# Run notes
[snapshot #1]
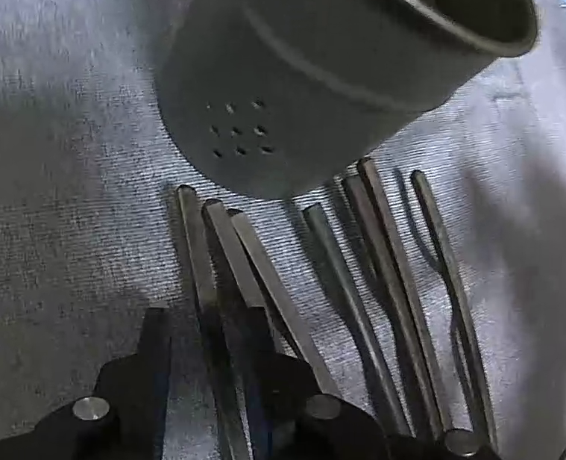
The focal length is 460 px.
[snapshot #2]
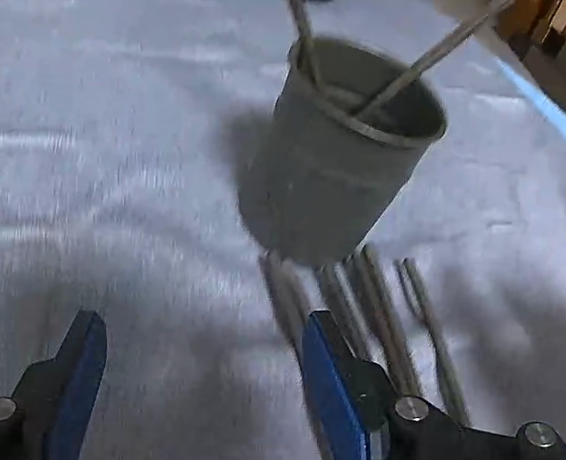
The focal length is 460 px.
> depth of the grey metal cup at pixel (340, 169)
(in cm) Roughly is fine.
about 20 cm
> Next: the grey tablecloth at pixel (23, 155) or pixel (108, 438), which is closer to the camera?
pixel (108, 438)
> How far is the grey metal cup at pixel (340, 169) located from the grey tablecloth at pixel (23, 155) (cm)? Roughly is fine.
about 18 cm
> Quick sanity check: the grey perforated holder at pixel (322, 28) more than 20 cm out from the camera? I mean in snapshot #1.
no
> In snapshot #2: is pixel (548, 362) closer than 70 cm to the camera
yes
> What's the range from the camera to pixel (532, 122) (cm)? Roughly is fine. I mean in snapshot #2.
about 49 cm
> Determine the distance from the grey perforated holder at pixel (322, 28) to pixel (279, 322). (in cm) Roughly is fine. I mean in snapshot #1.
about 9 cm
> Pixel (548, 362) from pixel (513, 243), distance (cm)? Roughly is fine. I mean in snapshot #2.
about 10 cm
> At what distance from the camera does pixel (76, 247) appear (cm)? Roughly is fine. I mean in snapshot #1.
about 13 cm
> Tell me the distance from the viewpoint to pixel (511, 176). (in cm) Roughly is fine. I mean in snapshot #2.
about 40 cm
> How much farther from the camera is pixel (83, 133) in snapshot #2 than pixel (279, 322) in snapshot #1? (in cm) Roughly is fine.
11 cm
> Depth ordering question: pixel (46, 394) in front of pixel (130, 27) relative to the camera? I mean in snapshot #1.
yes
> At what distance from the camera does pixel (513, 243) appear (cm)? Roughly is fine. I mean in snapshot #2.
about 34 cm
